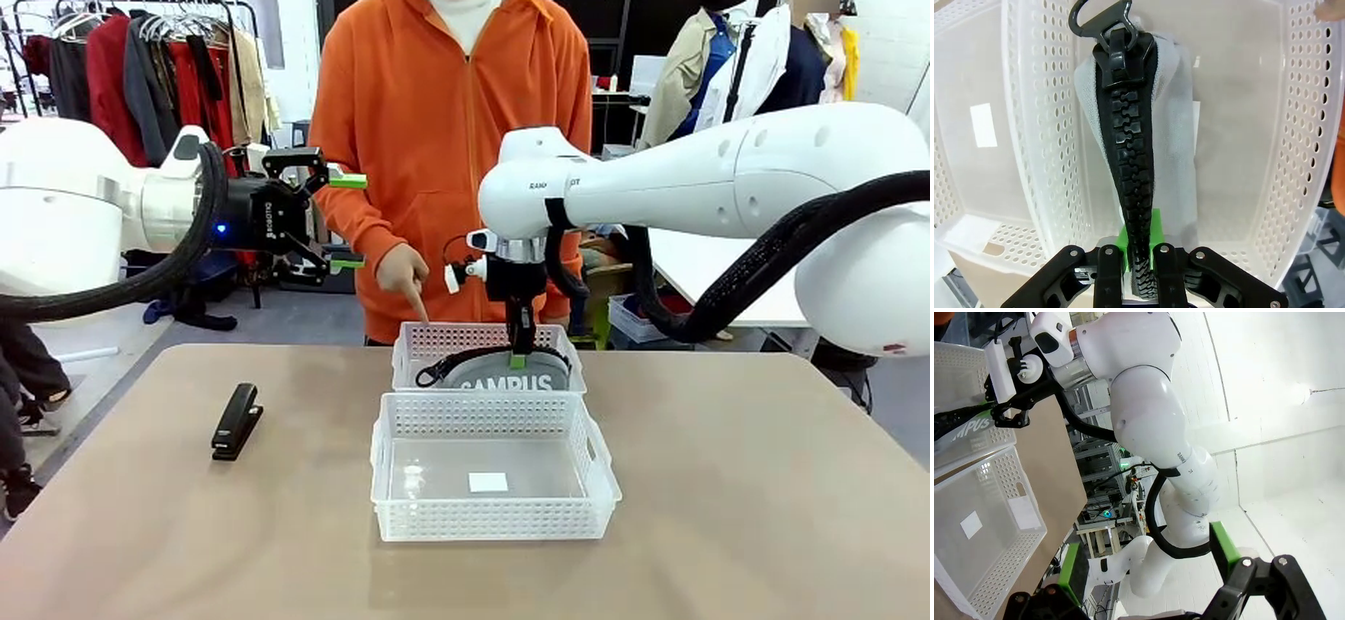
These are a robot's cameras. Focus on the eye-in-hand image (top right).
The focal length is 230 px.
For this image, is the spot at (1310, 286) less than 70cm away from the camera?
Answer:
No.
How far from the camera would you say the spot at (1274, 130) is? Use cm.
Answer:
19.1
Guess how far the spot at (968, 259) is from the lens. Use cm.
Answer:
21.0
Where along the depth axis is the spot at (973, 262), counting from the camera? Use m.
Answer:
0.209
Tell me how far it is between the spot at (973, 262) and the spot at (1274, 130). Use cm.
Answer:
35.9
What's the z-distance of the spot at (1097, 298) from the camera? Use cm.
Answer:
7.1
